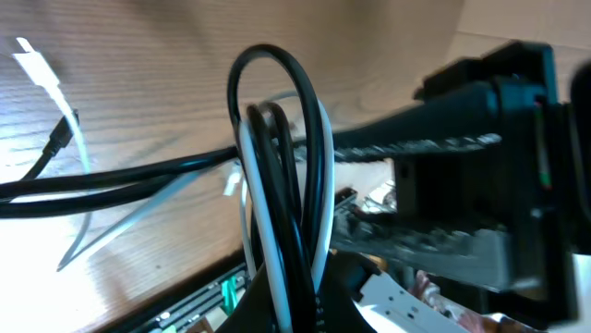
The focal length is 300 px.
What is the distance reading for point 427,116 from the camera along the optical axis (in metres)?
0.10

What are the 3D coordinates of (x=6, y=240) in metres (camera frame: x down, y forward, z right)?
(0.055, 0.224, -0.219)

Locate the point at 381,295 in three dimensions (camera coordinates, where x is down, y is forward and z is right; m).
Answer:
(0.167, 0.388, 0.109)

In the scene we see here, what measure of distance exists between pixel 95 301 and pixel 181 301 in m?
0.10

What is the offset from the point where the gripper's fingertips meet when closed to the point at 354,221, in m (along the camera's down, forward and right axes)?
(-0.011, 0.032, 0.025)

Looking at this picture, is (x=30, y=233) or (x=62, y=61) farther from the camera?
(x=30, y=233)

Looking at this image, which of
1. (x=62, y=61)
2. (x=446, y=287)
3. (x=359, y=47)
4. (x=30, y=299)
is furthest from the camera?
(x=359, y=47)

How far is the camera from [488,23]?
0.70 m

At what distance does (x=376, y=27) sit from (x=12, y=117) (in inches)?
18.10

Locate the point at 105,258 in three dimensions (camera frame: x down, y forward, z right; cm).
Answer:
(8.9, 29.0, -18.7)

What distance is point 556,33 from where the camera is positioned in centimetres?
62.6

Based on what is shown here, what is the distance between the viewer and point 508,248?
0.314 feet

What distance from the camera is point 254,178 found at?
0.07m

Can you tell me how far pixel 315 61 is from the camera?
400 mm

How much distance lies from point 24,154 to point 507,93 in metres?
0.29

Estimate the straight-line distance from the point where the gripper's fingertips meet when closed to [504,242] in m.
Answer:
0.07

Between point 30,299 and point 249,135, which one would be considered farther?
point 30,299

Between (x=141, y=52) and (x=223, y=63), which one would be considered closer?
(x=141, y=52)

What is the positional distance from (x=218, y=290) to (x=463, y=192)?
1.277 feet

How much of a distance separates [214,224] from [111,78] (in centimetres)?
21.2

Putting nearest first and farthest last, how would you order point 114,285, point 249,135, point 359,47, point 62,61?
point 249,135 < point 62,61 < point 114,285 < point 359,47

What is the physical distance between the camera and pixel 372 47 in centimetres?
49.2

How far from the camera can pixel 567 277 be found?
99 millimetres

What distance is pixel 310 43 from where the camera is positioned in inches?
15.00

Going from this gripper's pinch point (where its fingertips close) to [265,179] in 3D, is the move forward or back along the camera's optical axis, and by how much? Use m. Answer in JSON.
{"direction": "back", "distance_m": 0.019}

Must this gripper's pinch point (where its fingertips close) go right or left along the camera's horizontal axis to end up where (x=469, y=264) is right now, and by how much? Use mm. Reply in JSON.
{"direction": "right", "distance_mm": 57}

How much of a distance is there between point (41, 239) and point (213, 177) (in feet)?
0.53
